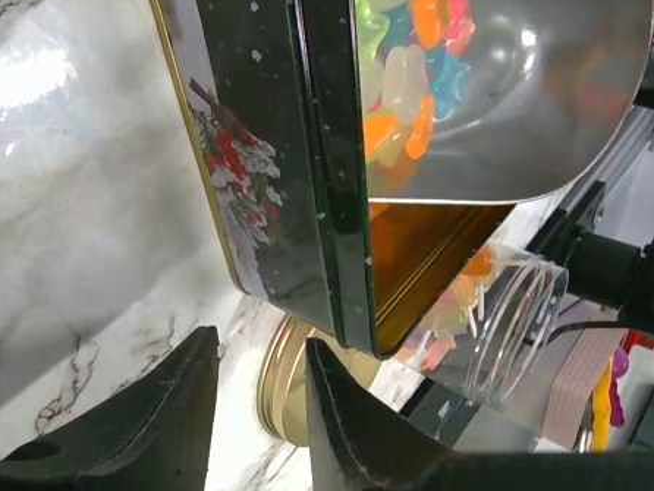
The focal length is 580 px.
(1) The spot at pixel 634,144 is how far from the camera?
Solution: 693 mm
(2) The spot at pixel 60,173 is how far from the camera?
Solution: 125 mm
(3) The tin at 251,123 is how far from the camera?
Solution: 132 mm
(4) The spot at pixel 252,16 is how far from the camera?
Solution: 112 mm
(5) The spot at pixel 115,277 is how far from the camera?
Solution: 147 mm
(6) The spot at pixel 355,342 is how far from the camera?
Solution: 159 mm
